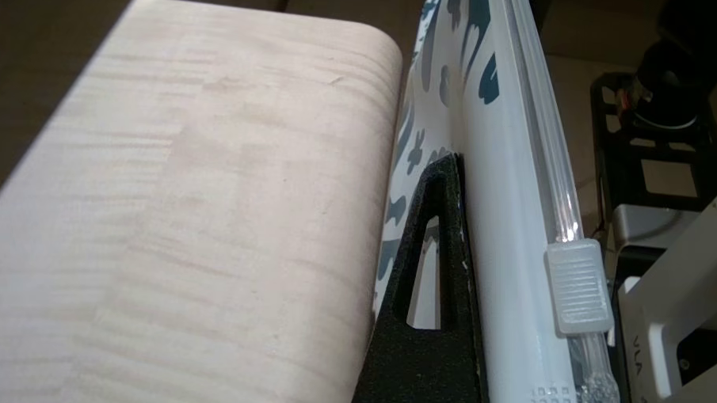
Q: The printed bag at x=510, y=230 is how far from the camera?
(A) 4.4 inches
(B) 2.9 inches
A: B
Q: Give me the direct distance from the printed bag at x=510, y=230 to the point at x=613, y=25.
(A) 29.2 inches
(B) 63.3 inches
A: B
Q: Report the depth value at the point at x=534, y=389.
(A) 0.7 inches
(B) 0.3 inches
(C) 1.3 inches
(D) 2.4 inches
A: D
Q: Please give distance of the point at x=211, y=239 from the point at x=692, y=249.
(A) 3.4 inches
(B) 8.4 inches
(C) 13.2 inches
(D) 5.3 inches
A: C
